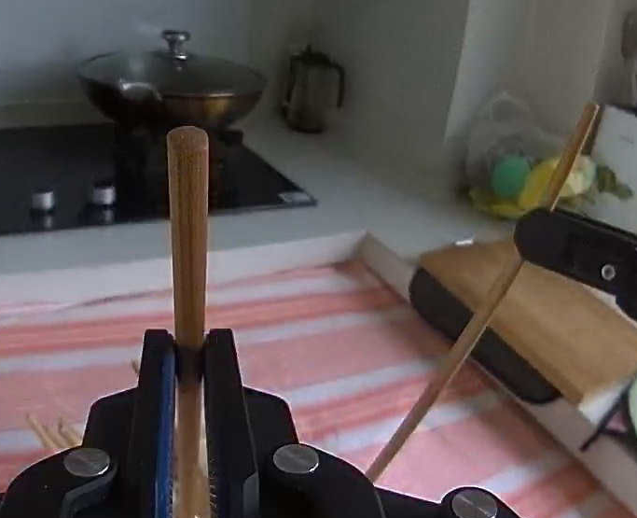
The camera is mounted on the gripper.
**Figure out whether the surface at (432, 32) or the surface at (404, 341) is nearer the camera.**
The surface at (404, 341).

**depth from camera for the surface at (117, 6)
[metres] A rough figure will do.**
About 1.04 m.

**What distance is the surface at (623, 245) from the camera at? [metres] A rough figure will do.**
About 0.17 m.

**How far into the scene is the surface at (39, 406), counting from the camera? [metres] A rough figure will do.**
About 0.51 m.

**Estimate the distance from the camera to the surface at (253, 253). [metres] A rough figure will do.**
About 0.78 m.

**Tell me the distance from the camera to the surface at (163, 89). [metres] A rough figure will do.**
About 0.79 m.

